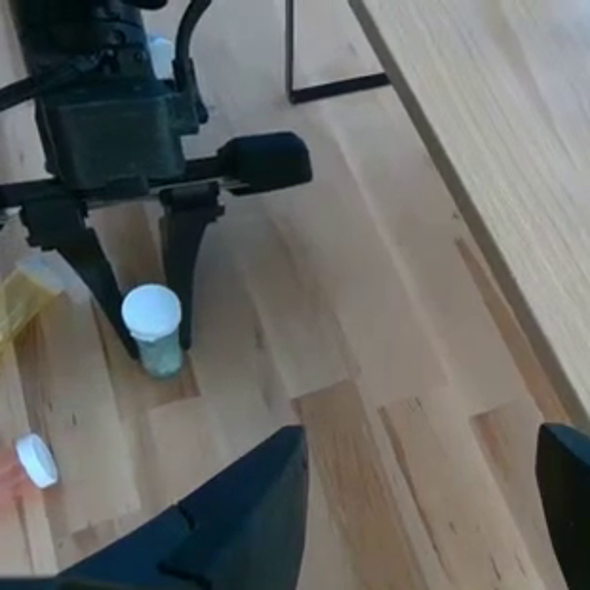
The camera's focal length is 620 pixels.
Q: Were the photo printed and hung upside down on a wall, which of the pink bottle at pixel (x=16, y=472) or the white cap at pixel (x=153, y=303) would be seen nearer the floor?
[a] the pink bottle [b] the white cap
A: b
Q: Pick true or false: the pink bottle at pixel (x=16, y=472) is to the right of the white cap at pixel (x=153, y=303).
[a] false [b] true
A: a
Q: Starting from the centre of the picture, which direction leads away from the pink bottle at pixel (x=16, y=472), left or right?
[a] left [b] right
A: b
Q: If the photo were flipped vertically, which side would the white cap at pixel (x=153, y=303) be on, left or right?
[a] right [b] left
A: b
